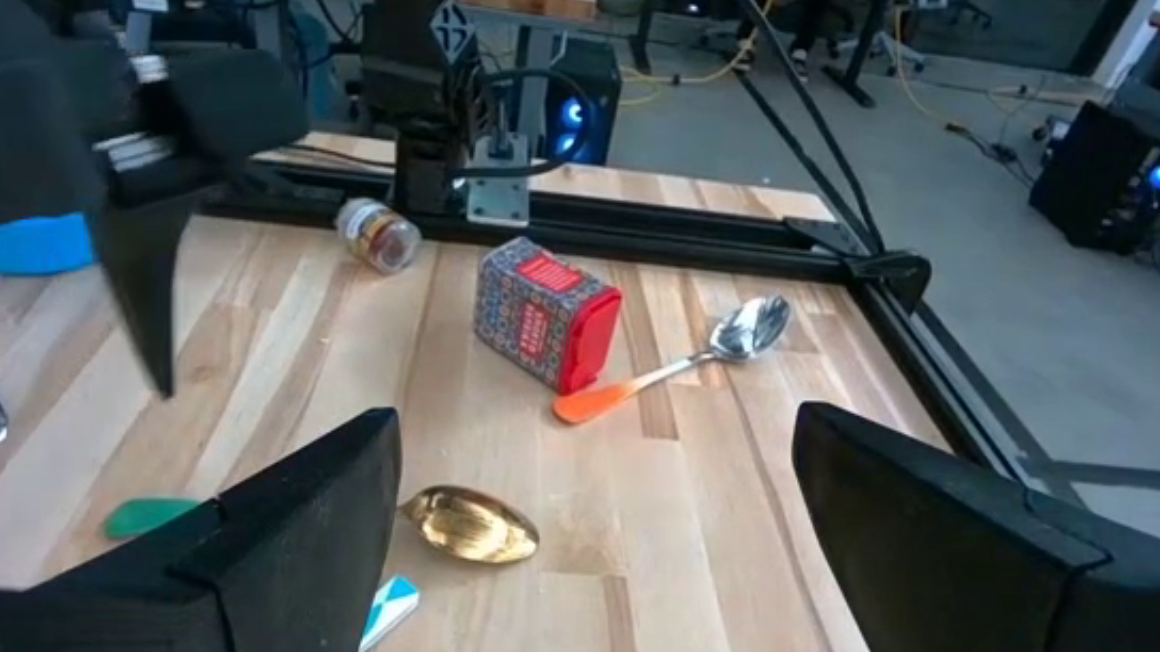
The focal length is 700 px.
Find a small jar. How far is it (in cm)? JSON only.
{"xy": [378, 235], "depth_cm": 50.5}
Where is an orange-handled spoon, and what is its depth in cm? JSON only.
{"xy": [749, 331], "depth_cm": 48.5}
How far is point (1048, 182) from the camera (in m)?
3.19
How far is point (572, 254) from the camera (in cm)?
57.8
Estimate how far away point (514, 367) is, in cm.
45.5
